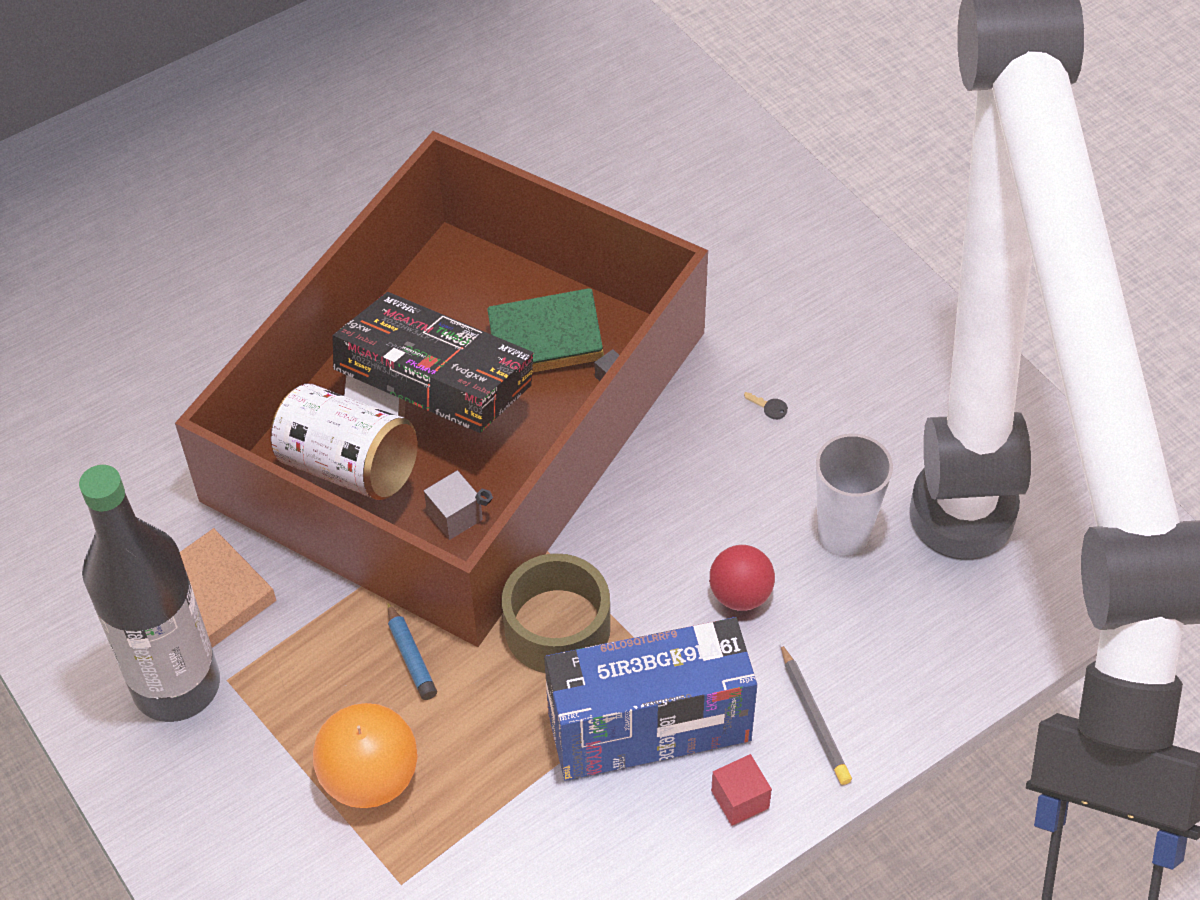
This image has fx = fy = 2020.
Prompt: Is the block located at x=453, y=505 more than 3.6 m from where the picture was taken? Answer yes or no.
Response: No

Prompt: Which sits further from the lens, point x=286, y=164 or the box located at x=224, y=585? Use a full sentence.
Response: In terms of distance to the camera, between the box located at x=224, y=585 and point x=286, y=164 the larger belongs to point x=286, y=164.

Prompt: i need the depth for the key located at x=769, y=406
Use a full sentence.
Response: Relative to the camera, the key located at x=769, y=406 sits at a depth of 1.9 m.

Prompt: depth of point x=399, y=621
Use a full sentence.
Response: In camera coordinates, point x=399, y=621 has a depth of 1.7 m.

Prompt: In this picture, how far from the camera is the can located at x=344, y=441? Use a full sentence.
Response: The depth at the can located at x=344, y=441 is 1.7 m.

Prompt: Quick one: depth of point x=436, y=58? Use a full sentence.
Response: The camera is separated from point x=436, y=58 by 2.2 m.

